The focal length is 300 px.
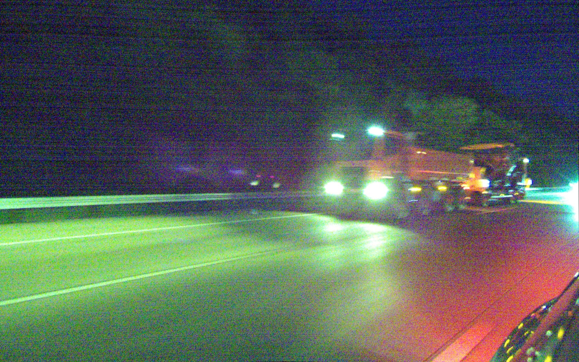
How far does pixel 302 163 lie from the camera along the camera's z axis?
78.6ft

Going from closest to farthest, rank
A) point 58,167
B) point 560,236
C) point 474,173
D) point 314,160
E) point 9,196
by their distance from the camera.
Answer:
point 560,236 < point 9,196 < point 58,167 < point 474,173 < point 314,160

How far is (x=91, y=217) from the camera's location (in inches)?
408

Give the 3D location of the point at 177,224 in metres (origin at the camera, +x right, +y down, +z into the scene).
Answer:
(-3.32, 1.38, 9.16)

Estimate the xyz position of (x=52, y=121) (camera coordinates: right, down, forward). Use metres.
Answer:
(-10.55, -2.44, 13.52)

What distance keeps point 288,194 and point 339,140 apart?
16.9 feet

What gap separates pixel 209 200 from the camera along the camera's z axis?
13891mm

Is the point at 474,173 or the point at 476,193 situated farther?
the point at 476,193

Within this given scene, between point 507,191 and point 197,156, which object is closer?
point 197,156

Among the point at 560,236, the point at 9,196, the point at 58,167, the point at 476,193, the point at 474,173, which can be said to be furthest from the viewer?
the point at 476,193

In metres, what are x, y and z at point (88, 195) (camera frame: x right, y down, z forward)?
(-6.85, 0.62, 10.38)

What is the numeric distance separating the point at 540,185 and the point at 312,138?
185 ft

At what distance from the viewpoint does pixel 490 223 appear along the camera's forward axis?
32.7 ft

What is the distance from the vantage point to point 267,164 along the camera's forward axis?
838 inches

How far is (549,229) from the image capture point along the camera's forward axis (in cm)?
905

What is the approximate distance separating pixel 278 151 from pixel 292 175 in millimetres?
2125

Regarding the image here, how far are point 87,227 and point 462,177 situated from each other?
1589 centimetres

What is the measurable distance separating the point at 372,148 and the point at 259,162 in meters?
9.33

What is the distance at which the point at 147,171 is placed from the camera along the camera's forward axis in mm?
15162

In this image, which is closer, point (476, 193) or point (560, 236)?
point (560, 236)

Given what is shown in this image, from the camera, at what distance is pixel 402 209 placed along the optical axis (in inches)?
446

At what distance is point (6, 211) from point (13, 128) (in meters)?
3.35

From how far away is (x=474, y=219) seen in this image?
36.2 feet
